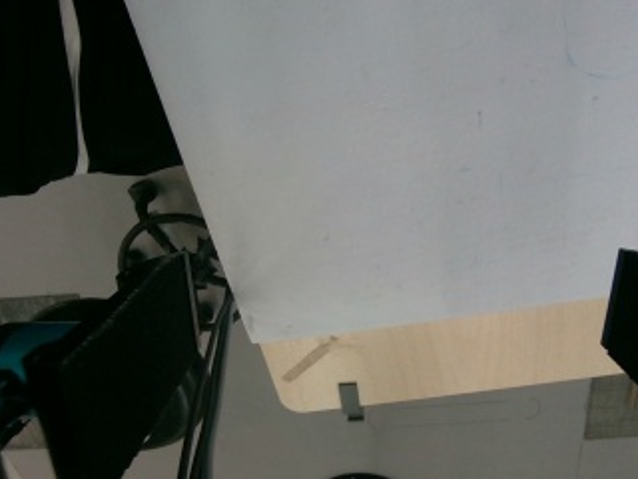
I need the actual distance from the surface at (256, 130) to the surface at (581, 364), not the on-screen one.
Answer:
0.408 m
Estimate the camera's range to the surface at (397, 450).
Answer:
1.528 m
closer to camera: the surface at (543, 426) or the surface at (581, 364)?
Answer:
the surface at (581, 364)
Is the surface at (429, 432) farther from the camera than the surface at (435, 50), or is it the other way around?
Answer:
the surface at (429, 432)
